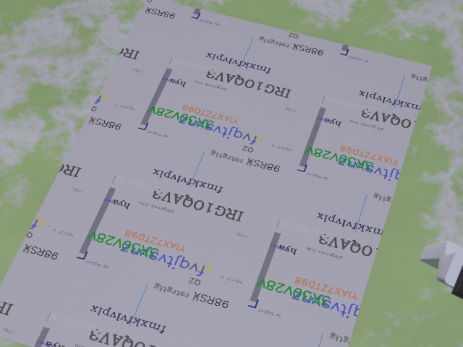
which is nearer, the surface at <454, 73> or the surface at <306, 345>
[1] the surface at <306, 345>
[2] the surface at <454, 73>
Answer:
[1]
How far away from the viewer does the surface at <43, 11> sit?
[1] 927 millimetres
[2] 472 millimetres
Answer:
[1]
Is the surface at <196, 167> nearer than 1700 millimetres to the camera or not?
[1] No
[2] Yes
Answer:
[2]
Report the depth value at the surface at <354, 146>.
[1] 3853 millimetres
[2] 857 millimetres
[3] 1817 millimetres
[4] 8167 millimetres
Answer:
[2]
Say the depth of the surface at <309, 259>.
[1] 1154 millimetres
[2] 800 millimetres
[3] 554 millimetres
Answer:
[2]
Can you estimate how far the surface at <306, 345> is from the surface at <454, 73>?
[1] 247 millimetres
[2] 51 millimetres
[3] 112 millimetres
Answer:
[1]
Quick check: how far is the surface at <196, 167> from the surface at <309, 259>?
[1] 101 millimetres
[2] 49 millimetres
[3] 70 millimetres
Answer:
[1]
